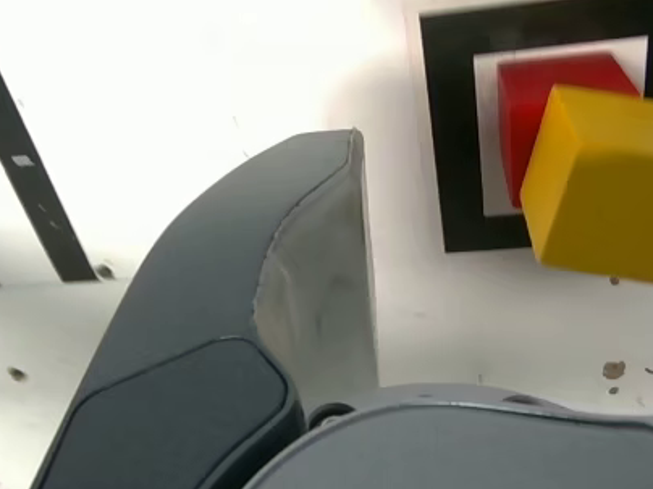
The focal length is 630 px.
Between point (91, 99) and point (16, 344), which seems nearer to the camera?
point (91, 99)

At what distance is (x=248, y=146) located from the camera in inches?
10.25

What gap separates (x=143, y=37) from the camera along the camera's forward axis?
9.43 inches

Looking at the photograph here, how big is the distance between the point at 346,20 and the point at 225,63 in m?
0.051

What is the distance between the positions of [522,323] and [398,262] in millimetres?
67

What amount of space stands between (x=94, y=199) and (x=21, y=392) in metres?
0.154

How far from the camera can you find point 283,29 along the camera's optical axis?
230 mm

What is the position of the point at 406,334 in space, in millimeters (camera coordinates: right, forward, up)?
(39, 308, -43)

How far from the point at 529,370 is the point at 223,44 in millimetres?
209

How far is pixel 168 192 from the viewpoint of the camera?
0.918 feet

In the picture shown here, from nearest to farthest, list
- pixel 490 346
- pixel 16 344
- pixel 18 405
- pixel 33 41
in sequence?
pixel 33 41 < pixel 490 346 < pixel 16 344 < pixel 18 405

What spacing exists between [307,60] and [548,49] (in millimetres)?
89

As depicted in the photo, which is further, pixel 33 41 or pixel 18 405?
pixel 18 405

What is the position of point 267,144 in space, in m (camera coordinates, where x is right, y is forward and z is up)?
(-0.024, 0.258, 0.041)

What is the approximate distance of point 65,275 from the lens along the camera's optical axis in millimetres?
317

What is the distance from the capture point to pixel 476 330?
301 mm

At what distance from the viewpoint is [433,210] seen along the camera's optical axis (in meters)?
0.266

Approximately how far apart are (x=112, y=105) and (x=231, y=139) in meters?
0.051

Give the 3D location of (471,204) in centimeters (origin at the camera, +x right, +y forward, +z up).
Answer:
(6.1, 26.1, 1.7)

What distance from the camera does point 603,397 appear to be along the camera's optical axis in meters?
0.315

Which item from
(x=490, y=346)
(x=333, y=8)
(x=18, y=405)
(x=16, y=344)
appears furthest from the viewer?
(x=18, y=405)

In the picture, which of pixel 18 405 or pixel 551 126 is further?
pixel 18 405

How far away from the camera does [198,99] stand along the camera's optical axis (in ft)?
0.824
